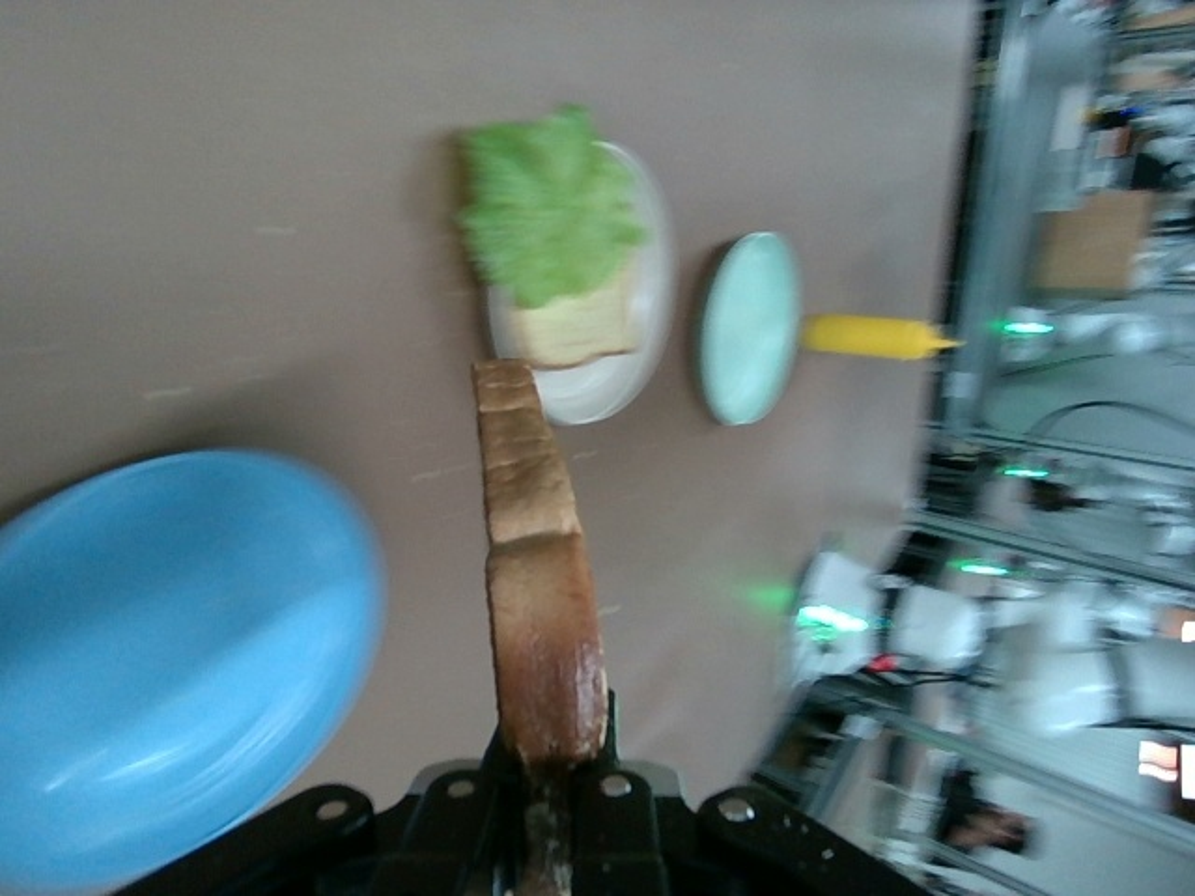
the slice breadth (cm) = 1.9
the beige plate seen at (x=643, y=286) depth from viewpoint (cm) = 60.1
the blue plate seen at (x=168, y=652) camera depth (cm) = 34.2
